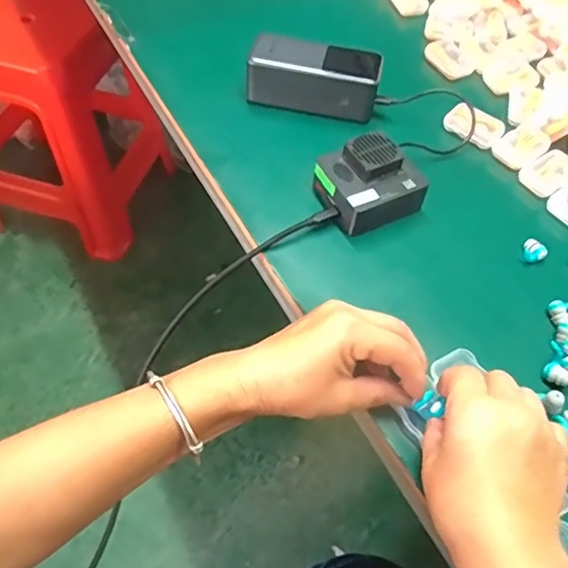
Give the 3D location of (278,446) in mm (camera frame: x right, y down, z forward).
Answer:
(-10, 334, 1116)

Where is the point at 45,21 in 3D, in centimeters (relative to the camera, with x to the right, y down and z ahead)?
(-48.1, -53.0, 109.7)

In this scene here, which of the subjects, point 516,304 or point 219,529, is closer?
point 516,304

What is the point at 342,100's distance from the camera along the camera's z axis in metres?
0.536

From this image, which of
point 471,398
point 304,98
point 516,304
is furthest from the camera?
point 304,98

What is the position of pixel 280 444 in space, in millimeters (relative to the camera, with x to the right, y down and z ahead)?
(-7, 330, 1118)

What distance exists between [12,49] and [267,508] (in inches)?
40.64

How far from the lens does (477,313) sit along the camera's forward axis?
43.5 cm

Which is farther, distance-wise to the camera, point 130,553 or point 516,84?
point 130,553

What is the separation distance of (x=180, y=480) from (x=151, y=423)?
813mm

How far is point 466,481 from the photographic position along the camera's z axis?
0.913ft

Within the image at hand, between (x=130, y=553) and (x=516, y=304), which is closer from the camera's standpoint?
(x=516, y=304)

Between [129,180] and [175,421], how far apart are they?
3.602 feet

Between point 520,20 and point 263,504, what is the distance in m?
0.902

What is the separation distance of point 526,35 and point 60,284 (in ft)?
3.641

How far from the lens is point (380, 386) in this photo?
34.6 cm

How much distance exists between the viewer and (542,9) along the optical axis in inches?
25.21

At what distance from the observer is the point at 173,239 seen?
135.7 centimetres

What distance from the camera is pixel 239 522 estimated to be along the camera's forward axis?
3.361ft

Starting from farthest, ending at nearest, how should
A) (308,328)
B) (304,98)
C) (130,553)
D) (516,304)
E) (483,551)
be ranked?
(130,553) > (304,98) > (516,304) > (308,328) > (483,551)

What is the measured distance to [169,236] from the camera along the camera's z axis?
135.7 centimetres

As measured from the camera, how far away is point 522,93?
0.584 metres

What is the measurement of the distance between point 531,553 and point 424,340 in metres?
0.188
